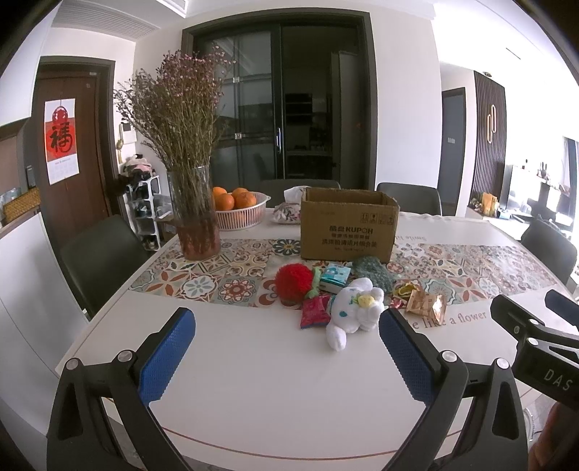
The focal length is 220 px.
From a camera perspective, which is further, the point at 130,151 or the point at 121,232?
the point at 130,151

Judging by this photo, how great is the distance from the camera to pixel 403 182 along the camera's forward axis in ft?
5.20

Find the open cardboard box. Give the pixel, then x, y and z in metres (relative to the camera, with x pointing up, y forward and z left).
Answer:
(349, 226), at (0.045, 0.496, -0.144)

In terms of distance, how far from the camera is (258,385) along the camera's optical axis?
0.27 metres

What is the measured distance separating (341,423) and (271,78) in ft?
6.46

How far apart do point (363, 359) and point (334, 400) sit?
3.29 inches

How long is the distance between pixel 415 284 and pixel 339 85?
178.0 cm

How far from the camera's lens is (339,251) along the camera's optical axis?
0.53 meters

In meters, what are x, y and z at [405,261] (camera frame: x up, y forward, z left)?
(-0.040, 0.541, -0.320)

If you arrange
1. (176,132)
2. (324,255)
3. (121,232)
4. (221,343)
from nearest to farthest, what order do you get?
(221,343) < (176,132) < (324,255) < (121,232)

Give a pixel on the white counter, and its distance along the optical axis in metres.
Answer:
[253, 380], 0.275 metres

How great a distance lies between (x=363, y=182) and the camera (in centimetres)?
172.2

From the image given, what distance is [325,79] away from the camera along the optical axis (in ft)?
4.84

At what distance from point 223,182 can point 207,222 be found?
4.733ft

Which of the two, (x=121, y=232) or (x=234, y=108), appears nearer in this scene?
(x=121, y=232)

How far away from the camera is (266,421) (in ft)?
0.71

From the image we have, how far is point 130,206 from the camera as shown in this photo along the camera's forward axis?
167.1 centimetres

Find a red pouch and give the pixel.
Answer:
(314, 312)

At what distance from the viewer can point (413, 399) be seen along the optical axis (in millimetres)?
220

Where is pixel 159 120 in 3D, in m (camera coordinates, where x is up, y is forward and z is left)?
(0.284, 0.382, 0.288)
